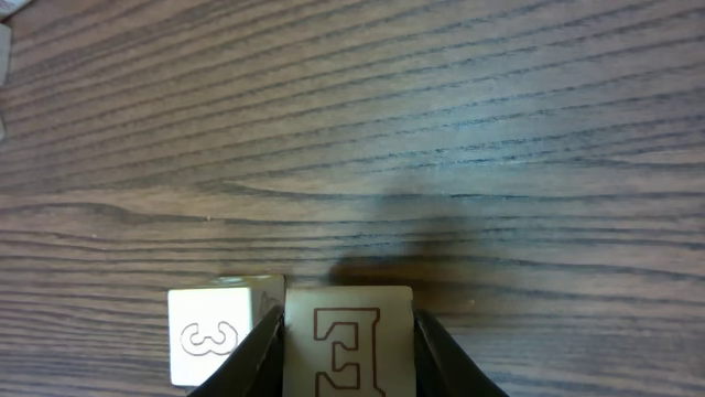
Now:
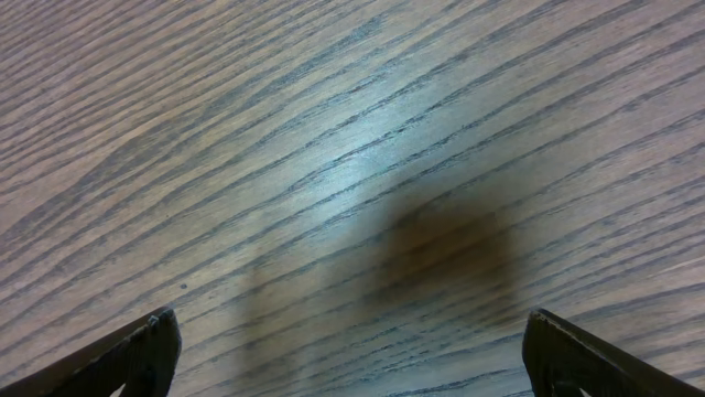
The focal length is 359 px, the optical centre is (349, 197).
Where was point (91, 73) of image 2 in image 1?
out of view
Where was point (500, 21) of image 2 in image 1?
out of view
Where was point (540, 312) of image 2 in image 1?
on the gripper
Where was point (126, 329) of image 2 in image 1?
on the gripper
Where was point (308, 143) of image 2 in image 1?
out of view
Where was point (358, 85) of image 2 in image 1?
out of view
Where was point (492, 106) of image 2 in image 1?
out of view
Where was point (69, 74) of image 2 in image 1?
out of view
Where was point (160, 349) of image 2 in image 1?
on the gripper
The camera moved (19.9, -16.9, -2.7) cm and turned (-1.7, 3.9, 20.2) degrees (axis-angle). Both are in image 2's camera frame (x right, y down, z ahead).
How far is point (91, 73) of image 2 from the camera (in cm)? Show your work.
Match in image 1: out of view, so can't triangulate
Depth ≈ 14.5 cm
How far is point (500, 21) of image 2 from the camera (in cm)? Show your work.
Match in image 1: out of view, so can't triangulate
Depth ≈ 12.1 cm
